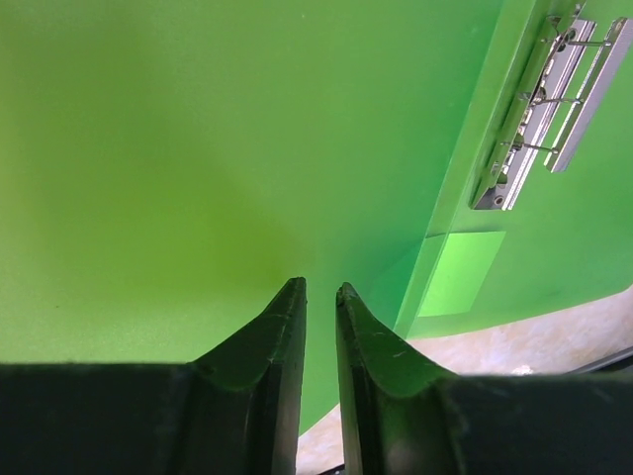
Of the clip @ (549,99) and point (94,227), the more distant from the viewpoint is the clip @ (549,99).
Of point (240,303) and point (491,229), the one sitting further away is point (491,229).
The distance between the lens and point (417,286) is 270mm.
In this image, the depth of point (463,54) is roughly 181mm.
distance from the clip @ (549,99) to point (291,338) is roughly 184mm
The z-distance from the camera to point (291,338) is 96mm.
In the real scene, point (491,229) and point (394,344) are separated by 197mm, point to point.
